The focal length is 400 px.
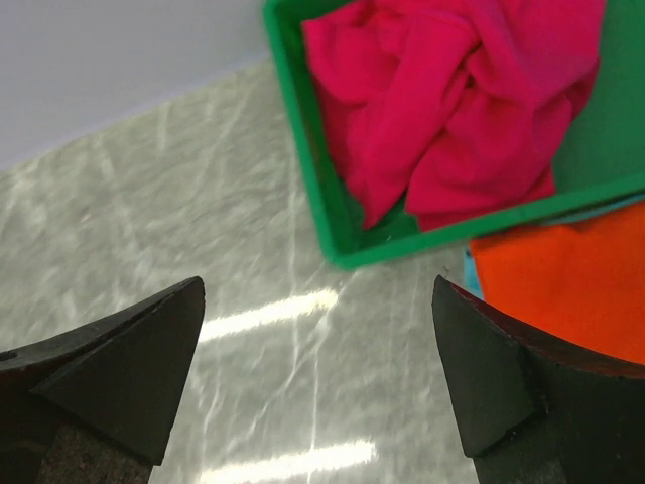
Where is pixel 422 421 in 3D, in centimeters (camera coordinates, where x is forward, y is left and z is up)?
(33.1, -7.8, -15.3)

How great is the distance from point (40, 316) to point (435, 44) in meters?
0.480

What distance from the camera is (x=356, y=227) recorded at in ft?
1.169

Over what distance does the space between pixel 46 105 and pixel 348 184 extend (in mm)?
317

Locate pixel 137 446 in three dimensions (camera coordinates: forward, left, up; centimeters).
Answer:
(10.0, 4.9, -5.2)

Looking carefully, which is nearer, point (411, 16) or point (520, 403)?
point (520, 403)

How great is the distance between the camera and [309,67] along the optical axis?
34.7 centimetres

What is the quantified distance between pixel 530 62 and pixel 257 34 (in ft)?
0.814

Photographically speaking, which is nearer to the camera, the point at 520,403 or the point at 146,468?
the point at 520,403

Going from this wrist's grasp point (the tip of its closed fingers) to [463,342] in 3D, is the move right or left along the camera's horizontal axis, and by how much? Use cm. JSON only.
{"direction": "right", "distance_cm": 4.4}

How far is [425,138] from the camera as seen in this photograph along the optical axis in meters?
0.291

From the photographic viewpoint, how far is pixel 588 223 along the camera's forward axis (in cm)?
28.4

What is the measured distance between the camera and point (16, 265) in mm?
449

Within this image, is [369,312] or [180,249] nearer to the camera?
[369,312]

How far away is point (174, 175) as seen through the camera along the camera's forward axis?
41.2 cm

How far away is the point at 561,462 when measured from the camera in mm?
69

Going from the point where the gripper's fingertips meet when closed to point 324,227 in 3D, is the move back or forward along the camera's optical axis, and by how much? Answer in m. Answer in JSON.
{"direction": "forward", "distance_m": 0.156}

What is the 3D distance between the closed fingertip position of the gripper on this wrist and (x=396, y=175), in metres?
0.187

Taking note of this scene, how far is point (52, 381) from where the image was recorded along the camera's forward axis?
0.070m

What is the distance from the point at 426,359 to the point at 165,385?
0.262 meters

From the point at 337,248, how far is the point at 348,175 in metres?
0.076

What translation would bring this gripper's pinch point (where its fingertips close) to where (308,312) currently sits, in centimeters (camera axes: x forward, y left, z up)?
(21.5, 1.5, -4.7)

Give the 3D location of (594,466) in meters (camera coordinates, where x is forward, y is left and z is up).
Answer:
(0.062, -0.041, -0.036)

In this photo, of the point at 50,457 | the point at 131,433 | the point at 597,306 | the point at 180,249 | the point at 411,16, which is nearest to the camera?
the point at 50,457

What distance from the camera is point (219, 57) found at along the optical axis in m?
0.393

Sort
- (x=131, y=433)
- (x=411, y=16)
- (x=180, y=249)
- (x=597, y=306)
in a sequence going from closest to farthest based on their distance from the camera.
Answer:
(x=131, y=433) → (x=597, y=306) → (x=411, y=16) → (x=180, y=249)
